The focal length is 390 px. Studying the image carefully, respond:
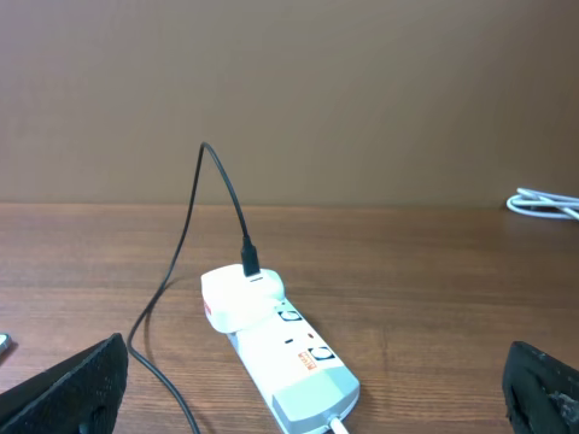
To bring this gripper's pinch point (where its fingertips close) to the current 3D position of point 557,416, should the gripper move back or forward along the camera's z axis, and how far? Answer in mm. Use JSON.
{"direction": "back", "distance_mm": 23}

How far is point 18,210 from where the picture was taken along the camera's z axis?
0.655 m

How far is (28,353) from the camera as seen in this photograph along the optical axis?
364 mm

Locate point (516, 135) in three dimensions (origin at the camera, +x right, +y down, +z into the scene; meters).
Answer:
(0.355, -0.127, 0.583)

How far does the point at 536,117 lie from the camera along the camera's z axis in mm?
569

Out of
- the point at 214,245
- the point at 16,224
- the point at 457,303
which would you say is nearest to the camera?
the point at 457,303

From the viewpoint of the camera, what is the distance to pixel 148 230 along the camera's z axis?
0.581m

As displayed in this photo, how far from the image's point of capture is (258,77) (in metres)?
0.575

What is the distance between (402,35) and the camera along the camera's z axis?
0.535 metres

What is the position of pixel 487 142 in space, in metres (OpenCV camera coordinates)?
(0.312, -0.116, 0.592)

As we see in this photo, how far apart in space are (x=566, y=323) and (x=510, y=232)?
203 mm

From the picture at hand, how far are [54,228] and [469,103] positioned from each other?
0.641 meters

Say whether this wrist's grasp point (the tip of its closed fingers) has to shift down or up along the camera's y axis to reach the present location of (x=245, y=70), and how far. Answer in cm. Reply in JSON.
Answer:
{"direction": "up", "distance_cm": 24.7}

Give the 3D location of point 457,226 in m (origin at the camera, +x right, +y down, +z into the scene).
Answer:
(0.253, 0.014, 0.570)

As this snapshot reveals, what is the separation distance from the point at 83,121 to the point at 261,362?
0.501 metres

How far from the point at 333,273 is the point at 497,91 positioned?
37.2cm

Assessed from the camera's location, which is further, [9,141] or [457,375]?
[9,141]

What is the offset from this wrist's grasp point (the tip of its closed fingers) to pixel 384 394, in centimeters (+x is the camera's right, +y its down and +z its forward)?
(6.9, 10.7, 21.2)

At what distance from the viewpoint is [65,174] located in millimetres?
664

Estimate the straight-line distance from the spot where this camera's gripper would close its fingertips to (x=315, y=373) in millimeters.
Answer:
221

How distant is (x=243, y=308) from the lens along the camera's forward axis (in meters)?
0.335

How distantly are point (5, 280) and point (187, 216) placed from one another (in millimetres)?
232

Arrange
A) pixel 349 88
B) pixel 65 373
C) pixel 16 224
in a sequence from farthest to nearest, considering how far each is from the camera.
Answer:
pixel 16 224 → pixel 349 88 → pixel 65 373

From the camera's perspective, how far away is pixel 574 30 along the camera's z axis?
51.4 centimetres

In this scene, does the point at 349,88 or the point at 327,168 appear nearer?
the point at 349,88

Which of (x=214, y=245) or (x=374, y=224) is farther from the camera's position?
(x=374, y=224)

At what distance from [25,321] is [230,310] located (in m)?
0.225
